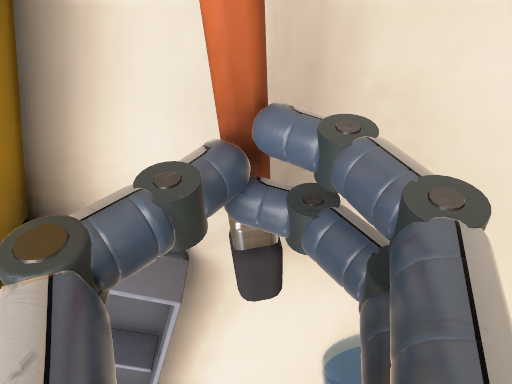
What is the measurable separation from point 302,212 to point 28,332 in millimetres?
61

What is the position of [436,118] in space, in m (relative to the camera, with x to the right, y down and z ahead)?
(0.071, -0.029, 0.169)

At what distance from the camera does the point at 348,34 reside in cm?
14.8

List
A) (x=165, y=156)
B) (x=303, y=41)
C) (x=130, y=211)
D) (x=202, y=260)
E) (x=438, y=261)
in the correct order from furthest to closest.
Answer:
1. (x=202, y=260)
2. (x=165, y=156)
3. (x=303, y=41)
4. (x=130, y=211)
5. (x=438, y=261)

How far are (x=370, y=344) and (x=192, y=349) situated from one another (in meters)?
0.225

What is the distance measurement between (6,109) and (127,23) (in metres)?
0.056

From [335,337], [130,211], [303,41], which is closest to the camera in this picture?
[130,211]

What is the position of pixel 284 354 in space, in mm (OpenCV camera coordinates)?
(19, 107, 283)

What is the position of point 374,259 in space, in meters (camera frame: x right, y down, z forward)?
(0.025, 0.014, 0.090)

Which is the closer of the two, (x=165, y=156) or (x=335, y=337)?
(x=165, y=156)

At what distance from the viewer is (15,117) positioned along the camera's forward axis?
166mm

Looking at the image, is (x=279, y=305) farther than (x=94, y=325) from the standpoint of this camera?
Yes

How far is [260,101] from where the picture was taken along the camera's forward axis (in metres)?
0.109

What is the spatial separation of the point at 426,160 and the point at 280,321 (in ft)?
0.436

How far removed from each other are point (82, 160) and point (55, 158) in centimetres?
1.1

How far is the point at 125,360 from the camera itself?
0.239 metres

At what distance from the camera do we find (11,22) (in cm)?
14.5

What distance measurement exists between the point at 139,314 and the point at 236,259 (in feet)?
0.376

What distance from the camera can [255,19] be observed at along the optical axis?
9.1 centimetres

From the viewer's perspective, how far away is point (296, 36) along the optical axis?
149mm

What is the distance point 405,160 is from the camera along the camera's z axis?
0.085m

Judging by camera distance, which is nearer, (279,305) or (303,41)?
(303,41)

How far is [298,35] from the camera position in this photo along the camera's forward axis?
0.488 feet
